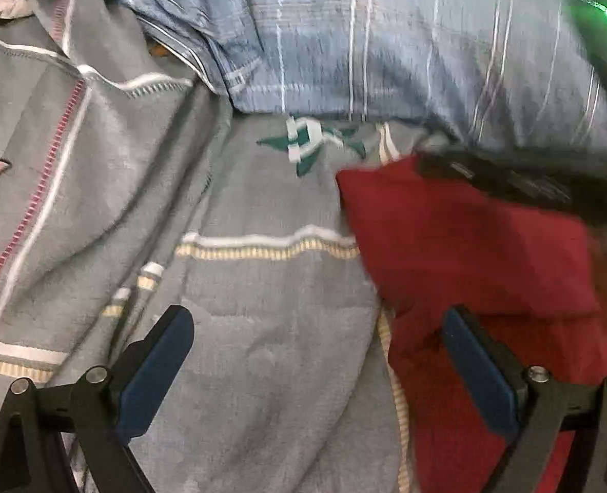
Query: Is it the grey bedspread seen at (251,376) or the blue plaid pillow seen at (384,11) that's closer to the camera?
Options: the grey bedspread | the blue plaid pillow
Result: the grey bedspread
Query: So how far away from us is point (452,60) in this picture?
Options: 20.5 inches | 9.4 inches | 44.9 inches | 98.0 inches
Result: 9.4 inches
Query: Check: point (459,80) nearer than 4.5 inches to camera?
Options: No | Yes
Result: No
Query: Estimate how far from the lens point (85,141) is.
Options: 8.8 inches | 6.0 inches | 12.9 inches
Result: 6.0 inches
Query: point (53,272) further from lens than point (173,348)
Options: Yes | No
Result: Yes
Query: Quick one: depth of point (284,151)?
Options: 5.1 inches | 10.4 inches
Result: 10.4 inches
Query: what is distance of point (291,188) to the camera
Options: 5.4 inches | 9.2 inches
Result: 9.2 inches
